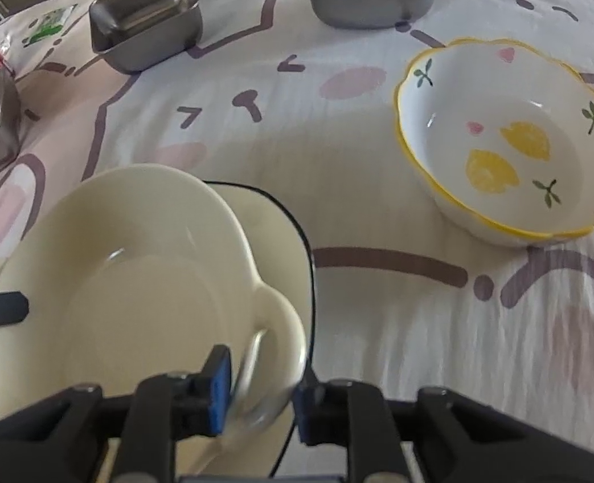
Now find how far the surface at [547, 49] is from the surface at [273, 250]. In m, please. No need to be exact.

0.30 m

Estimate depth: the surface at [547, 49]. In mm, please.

290 mm

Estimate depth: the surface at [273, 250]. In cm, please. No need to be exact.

18 cm

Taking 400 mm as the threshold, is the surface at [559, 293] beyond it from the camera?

no

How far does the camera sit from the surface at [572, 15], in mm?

306 mm

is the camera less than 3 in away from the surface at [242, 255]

no

